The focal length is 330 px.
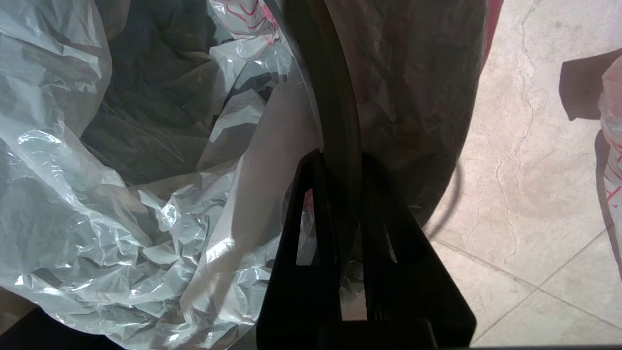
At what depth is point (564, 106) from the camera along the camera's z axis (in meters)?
0.340

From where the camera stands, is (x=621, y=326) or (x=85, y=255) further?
(x=621, y=326)

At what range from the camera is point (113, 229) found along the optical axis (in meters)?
0.156

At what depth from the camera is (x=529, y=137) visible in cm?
36.1

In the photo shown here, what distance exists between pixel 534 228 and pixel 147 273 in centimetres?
44.3

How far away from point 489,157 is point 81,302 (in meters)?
0.397

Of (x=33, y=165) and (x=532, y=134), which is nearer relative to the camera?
(x=33, y=165)

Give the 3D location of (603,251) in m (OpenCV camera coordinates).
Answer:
(0.375, 0.098, 0.411)

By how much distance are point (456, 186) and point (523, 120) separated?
0.104 metres

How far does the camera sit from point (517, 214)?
406mm

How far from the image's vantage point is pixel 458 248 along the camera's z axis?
44.5 centimetres

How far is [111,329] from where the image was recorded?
0.543 ft

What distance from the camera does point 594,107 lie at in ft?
1.100

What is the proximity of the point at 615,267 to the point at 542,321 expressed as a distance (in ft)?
0.422

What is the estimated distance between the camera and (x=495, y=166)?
38.2 centimetres

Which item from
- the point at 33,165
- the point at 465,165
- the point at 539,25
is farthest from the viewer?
the point at 465,165

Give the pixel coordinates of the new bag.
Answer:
(116, 194)

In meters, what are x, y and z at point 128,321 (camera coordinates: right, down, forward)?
(-0.091, 0.073, 0.165)
